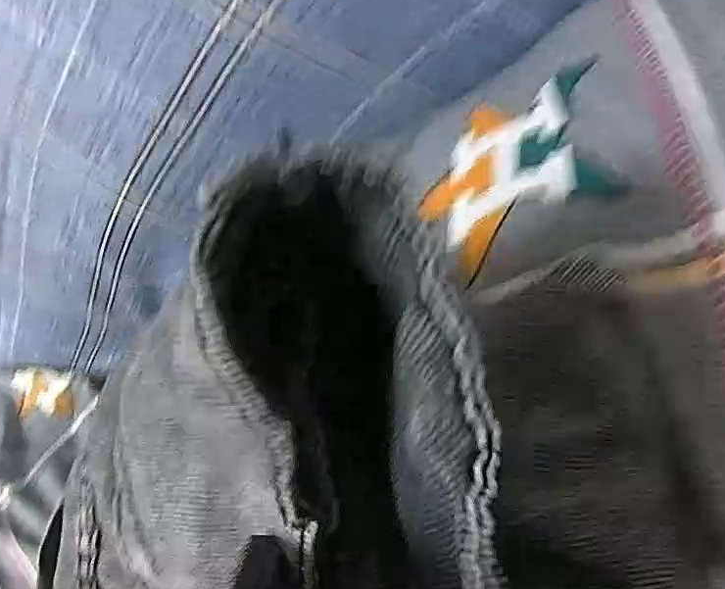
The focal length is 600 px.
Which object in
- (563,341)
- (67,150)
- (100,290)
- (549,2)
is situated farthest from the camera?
(100,290)

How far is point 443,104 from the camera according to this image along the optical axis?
0.947ft

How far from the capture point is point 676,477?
0.427ft

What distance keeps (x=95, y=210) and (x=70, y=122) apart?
2.87 inches

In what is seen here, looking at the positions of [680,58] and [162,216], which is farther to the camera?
[162,216]

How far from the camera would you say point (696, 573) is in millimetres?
115

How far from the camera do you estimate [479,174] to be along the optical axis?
0.231 meters

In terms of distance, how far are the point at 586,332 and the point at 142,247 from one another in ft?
1.098

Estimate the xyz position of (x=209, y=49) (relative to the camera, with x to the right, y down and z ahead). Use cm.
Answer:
(-7.8, -12.9, 28.8)

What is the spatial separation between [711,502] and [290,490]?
0.100m

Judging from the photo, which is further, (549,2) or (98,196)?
(98,196)

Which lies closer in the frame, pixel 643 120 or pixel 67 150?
pixel 643 120

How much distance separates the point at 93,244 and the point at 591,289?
362 mm

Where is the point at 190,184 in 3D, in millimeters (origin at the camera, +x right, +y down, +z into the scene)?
(-105, -70, 359)

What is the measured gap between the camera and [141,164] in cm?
35.3

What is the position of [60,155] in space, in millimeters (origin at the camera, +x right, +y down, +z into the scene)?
(-198, -98, 357)

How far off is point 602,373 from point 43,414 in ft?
1.896

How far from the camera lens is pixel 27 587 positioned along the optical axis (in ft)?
1.520

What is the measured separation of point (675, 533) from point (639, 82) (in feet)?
0.481

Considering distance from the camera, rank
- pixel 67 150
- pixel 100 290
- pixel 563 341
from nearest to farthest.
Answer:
pixel 563 341 < pixel 67 150 < pixel 100 290

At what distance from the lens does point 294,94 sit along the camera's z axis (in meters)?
0.303

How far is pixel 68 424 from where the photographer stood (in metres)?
0.558

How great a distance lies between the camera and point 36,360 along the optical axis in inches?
21.99
